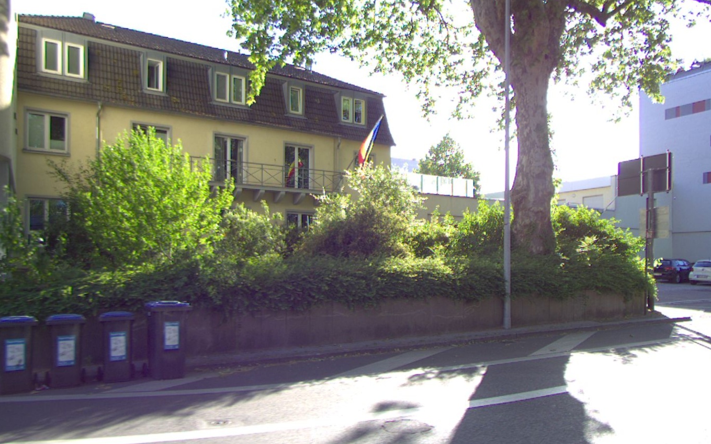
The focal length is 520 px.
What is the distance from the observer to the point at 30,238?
730cm

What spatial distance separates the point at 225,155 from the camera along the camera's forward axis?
78.6ft

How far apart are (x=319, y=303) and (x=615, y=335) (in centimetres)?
665

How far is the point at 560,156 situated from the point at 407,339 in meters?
8.27

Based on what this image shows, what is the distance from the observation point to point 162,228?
9025 mm

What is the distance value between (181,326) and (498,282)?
25.8 feet

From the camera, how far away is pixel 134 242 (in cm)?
955

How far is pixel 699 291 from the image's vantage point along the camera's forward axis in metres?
24.4

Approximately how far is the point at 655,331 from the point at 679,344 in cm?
209

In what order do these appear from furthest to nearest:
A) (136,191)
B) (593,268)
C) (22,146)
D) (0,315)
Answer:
(22,146)
(593,268)
(136,191)
(0,315)

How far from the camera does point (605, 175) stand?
42.0 meters

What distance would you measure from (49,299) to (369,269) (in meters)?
6.01

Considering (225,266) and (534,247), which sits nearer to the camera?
(225,266)

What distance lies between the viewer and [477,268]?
1249cm

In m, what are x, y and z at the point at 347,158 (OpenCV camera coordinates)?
(-0.46, -3.20, 27.51)

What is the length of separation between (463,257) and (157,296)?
7.85 metres

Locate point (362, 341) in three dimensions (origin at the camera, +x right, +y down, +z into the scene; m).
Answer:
(0.12, 2.23, 9.94)

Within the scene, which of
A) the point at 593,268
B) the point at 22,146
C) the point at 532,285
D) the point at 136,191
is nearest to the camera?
the point at 136,191

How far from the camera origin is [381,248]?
12642 millimetres

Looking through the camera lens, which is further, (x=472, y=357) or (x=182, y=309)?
(x=472, y=357)

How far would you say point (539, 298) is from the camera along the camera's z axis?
43.6 feet

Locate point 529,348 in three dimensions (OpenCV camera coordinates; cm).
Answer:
(328, 231, 984)

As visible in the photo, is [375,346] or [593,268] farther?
[593,268]
